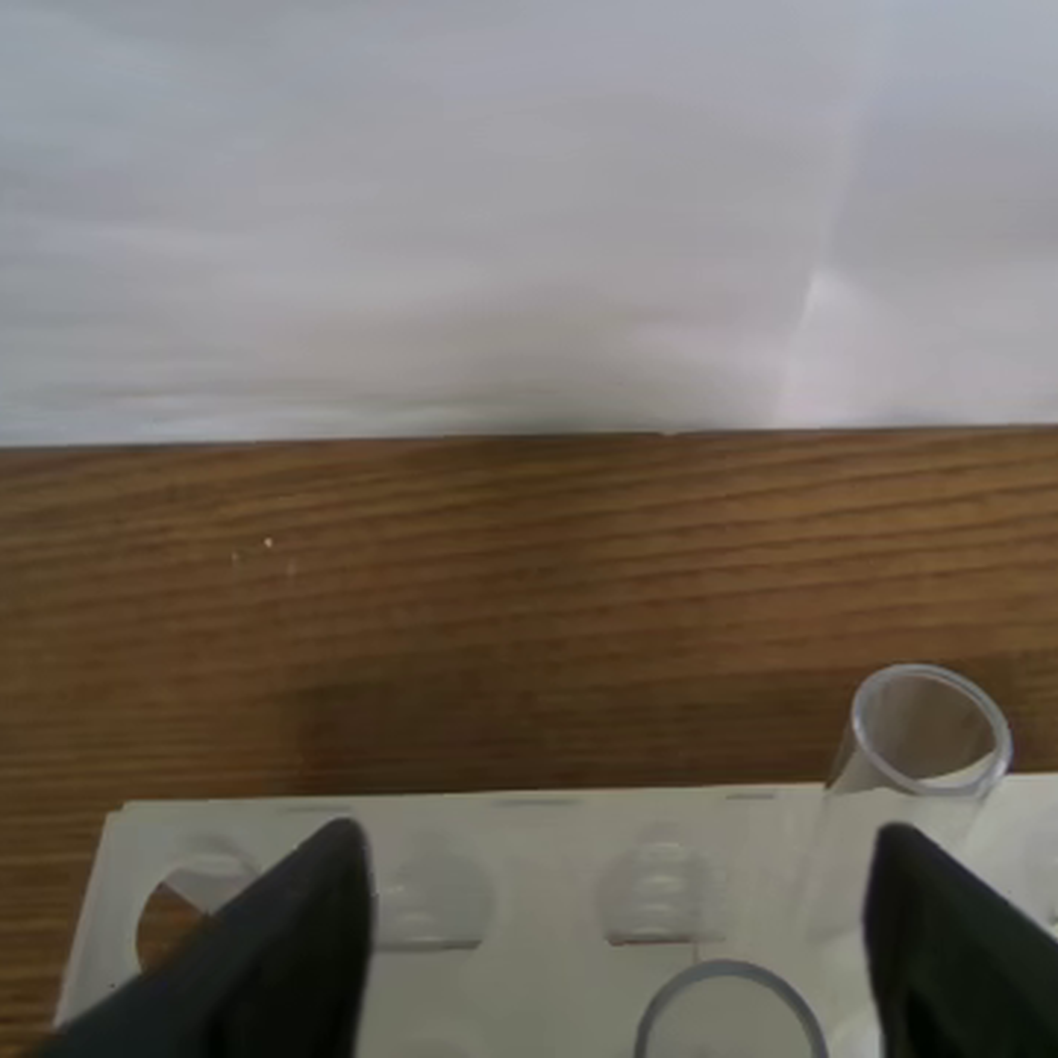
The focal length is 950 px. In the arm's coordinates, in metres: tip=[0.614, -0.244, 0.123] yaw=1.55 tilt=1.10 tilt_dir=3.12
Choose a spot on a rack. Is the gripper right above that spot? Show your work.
Rack: at (571, 971)
Spot straight below the gripper: (613, 959)
Error right in the image ≈ -0.006 m
Error up in the image ≈ -0.002 m
Image right, in the arm's axes = (cos(yaw), sin(yaw)) = (cos(1.55), sin(1.55)) = (0.021, 1.000)
Image up, in the arm's axes = (-sin(yaw), cos(yaw)) = (-1.000, 0.021)
Move = error right × image right + error up × image up = -0.006 × (0.021, 1.000) + (-0.002) × (-1.000, 0.021) = (0.002, -0.006) m
New position = tip + move = (0.614, -0.244) + (0.002, -0.006) = (0.616, -0.250) m
Length of the move = √(0.002² + (-0.006)²) = 0.006 m
Lined up (within 0.02 m)? 0.006 < 0.02, so yes
